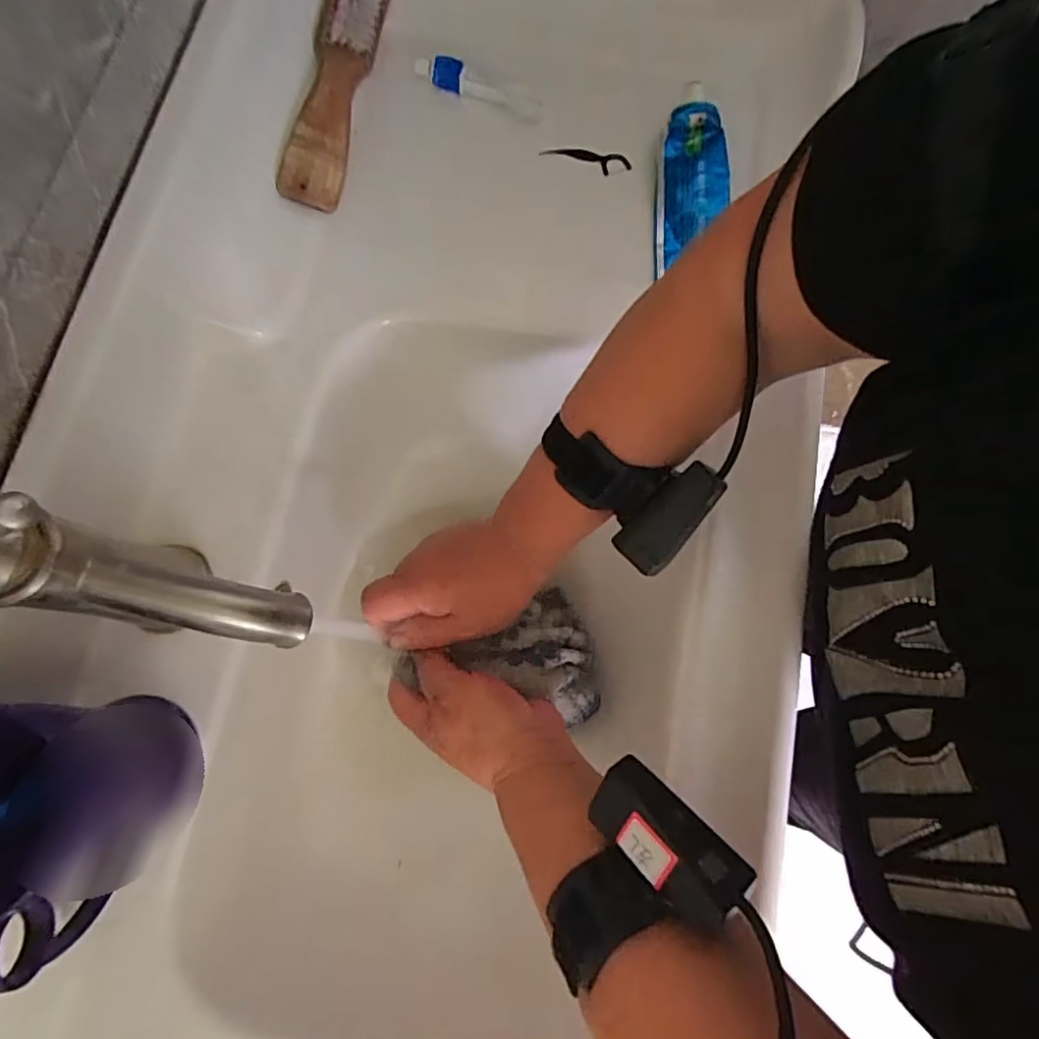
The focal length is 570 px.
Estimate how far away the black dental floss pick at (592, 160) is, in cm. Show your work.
Edges: (539, 155), (632, 167)
True size ≈ 7.3 cm
Apparent size = √((632 - 539)² + (167 - 155)²) = 94 px
Distance from the camera = focal length · true size / apparent size = 570 · 7.3 / 94 = 44.3 cm
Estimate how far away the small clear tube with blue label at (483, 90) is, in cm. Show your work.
Edges: (415, 62), (542, 110)
True size ≈ 10.9 cm
Apparent size = √((542 - 415)² + (110 - 62)²) = 136 px
Distance from the camera = focal length · true size / apparent size = 570 · 10.9 / 136 = 45.7 cm
